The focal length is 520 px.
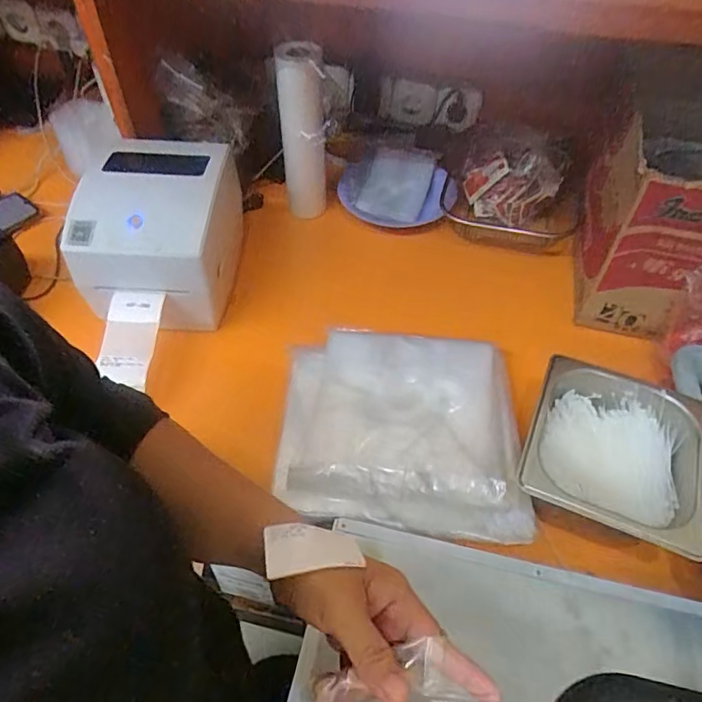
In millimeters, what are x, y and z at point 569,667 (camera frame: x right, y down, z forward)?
(190, 275, 454)

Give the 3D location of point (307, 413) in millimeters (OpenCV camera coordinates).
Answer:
(-49, 71, 592)

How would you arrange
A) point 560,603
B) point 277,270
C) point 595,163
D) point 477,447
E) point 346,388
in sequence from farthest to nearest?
point 277,270
point 595,163
point 346,388
point 477,447
point 560,603

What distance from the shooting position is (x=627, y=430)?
21.68 inches

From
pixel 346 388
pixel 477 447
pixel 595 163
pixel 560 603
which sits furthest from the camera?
pixel 595 163

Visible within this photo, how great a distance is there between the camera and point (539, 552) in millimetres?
518

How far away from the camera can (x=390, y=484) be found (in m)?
0.532

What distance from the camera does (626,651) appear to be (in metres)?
0.459

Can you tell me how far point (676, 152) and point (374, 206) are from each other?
0.489 m

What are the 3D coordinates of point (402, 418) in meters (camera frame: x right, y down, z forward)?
(0.056, 0.073, 0.568)

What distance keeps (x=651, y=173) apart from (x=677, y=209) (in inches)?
1.88

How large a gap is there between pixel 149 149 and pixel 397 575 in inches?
24.22

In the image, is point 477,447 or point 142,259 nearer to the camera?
point 477,447

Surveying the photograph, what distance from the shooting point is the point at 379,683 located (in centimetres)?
28.1

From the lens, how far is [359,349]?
0.638 meters

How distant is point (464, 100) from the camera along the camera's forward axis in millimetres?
888

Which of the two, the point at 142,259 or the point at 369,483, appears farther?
the point at 142,259

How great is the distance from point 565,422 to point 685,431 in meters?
0.116

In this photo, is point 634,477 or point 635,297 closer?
point 634,477

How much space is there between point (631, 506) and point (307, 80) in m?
0.622

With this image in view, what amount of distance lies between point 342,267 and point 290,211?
0.457ft

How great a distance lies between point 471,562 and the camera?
50.5cm

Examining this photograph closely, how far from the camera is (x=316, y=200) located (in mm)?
872
